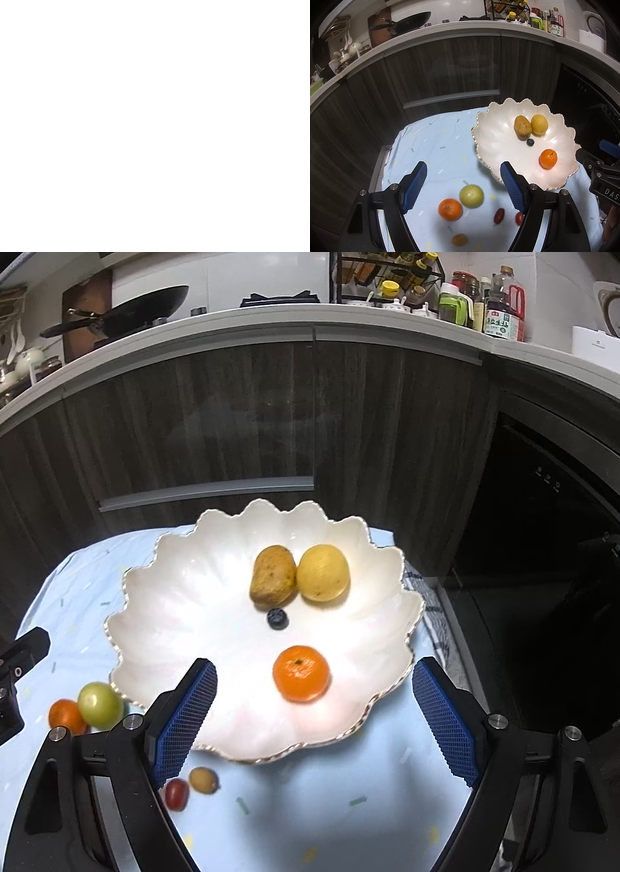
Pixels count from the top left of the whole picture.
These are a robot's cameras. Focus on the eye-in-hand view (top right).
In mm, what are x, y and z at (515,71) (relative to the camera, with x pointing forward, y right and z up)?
(544, 282, 329)

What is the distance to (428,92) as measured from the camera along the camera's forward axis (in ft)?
1.99

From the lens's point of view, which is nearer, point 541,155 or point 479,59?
point 541,155

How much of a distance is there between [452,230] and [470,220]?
4.2 cm

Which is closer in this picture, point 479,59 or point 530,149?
point 530,149

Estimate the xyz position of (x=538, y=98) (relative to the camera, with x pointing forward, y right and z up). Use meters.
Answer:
(0.672, 0.516, 0.229)

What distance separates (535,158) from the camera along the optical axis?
0.830ft

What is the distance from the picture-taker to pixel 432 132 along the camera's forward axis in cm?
36.1

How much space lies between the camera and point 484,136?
0.29 metres

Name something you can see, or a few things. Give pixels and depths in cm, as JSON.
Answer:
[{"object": "green fruit", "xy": [471, 195], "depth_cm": 18.7}, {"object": "orange mandarin", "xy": [450, 209], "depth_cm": 17.7}]

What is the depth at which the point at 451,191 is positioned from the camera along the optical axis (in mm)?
231

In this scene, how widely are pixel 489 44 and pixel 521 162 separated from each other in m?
0.52

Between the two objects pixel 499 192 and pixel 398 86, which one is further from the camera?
pixel 398 86

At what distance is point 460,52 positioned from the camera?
465 millimetres

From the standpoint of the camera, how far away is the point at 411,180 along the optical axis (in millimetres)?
78

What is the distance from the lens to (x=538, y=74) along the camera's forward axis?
551mm

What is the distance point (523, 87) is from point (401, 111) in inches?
30.12

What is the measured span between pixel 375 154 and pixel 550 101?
4.561 ft
